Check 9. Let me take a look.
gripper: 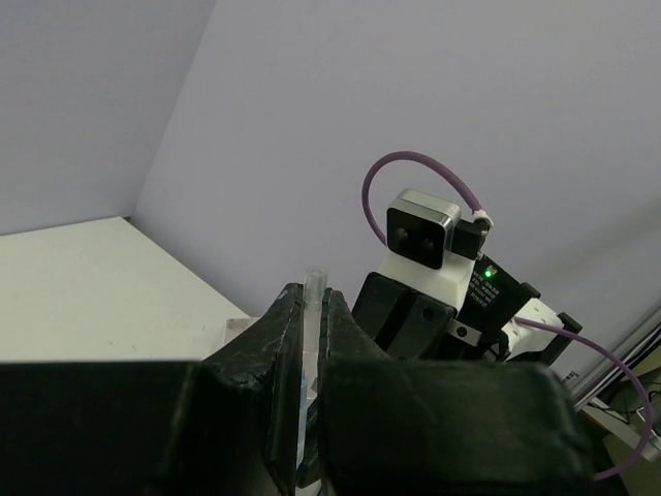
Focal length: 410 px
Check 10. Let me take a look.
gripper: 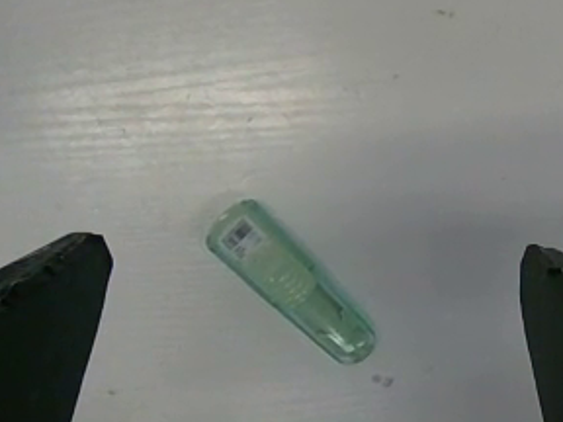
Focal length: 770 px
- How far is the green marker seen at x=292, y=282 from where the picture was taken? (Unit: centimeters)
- 32.1 cm
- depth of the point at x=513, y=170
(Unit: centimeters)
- 32.3 cm
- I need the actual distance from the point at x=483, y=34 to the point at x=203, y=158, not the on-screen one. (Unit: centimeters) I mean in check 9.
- 60.6 cm
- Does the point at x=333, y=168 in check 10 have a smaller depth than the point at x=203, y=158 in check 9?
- yes
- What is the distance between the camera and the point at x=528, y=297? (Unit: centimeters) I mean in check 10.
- 14.1 cm
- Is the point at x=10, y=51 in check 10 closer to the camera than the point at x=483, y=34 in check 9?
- yes
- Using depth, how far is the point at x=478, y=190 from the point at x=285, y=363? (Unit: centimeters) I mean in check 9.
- 72.5 cm
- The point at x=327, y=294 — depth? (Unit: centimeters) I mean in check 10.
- 32.5 cm
